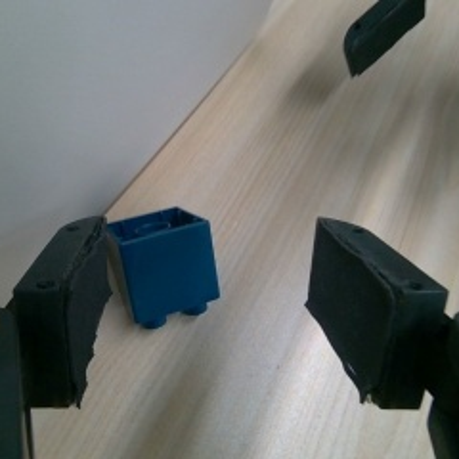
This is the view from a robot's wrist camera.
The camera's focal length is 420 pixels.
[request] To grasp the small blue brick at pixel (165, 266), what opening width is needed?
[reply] Roughly 3.3 cm
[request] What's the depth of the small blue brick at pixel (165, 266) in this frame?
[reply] Roughly 13.6 cm
